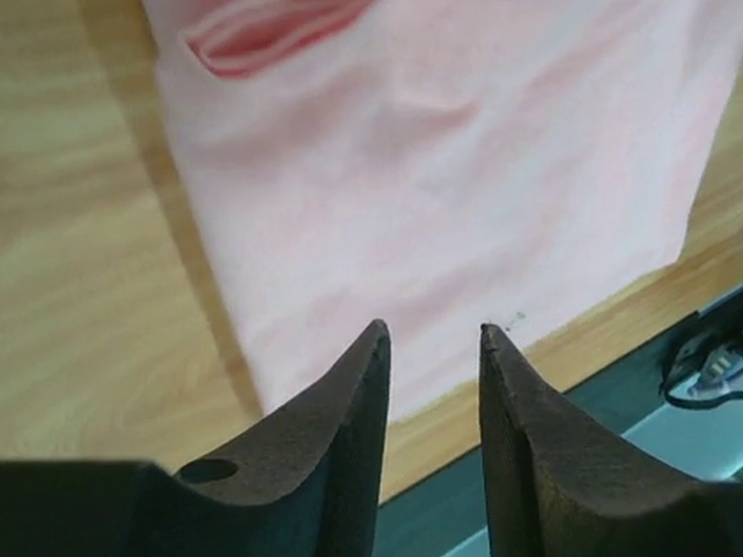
how far till the fingertips are even with the pink cloth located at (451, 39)
In m, please.

0.078 m

Sideways move to line up with the pink cloth, please. In m, please.

right by 0.004 m

